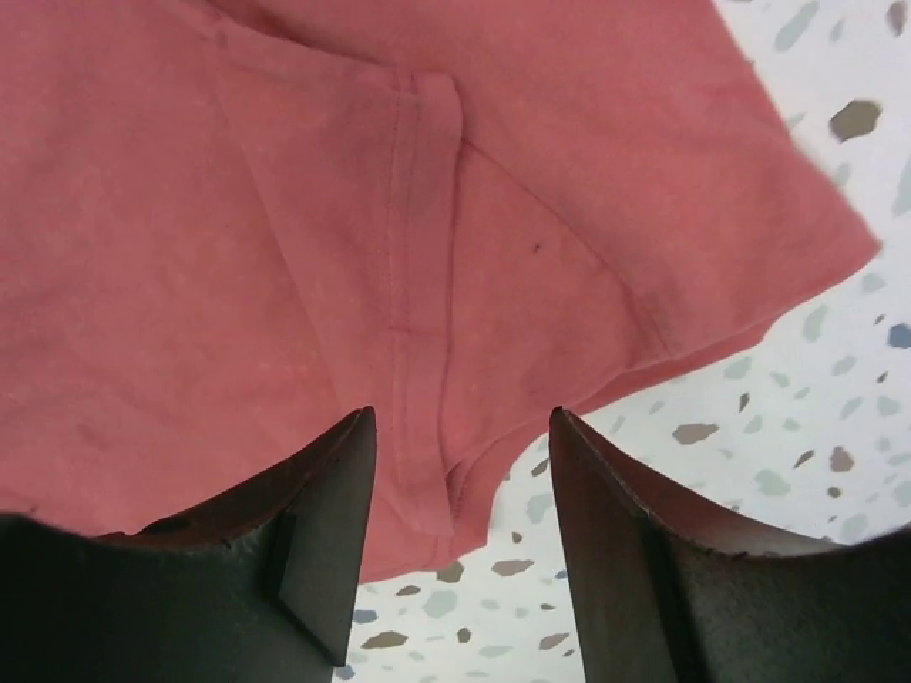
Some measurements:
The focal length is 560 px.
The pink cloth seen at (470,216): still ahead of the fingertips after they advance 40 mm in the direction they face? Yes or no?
yes
